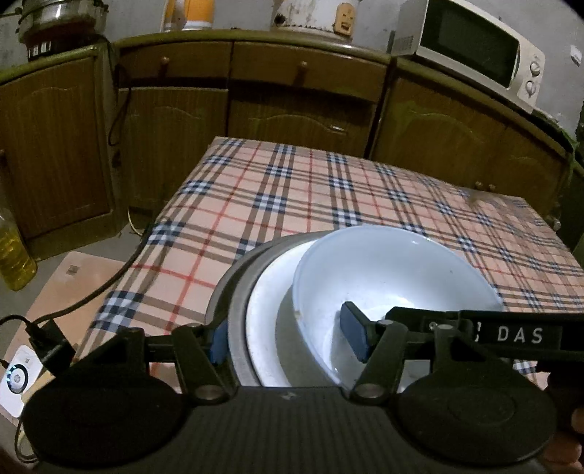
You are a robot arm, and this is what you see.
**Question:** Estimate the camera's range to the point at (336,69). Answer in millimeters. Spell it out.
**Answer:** five hundred twenty-seven millimetres

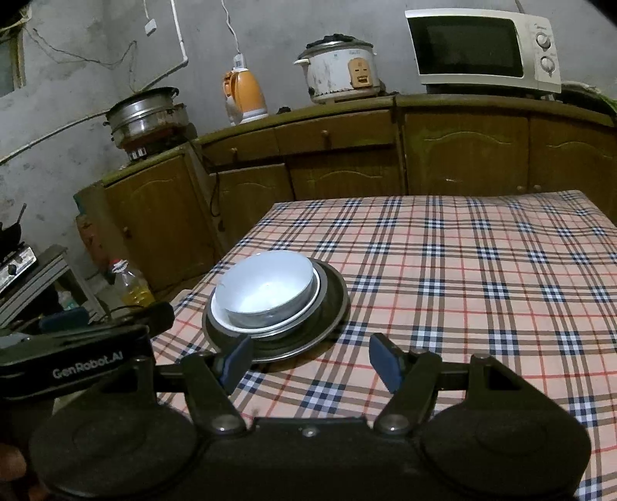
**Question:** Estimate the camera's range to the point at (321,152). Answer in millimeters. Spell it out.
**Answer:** eight hundred fifty-seven millimetres

